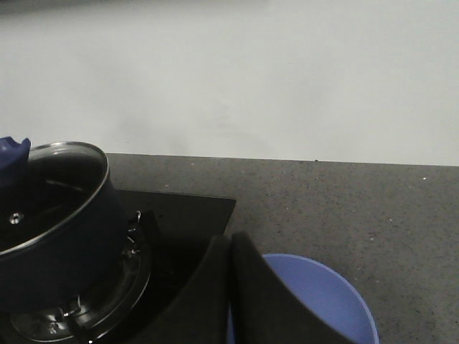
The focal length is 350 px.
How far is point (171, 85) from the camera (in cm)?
53.3
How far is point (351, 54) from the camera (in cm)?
44.7
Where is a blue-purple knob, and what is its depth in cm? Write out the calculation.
Location: (13, 152)
Opposite edges: (15, 141), (15, 182)
Size in the image = 182 - 141 = 41 px
Real size ≈ 3.8 cm
Distance = focal length × real size / size in the image = 350 × 3.8 / 41 = 32.4 cm
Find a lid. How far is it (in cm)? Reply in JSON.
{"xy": [27, 218], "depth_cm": 29.9}
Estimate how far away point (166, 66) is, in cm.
51.5
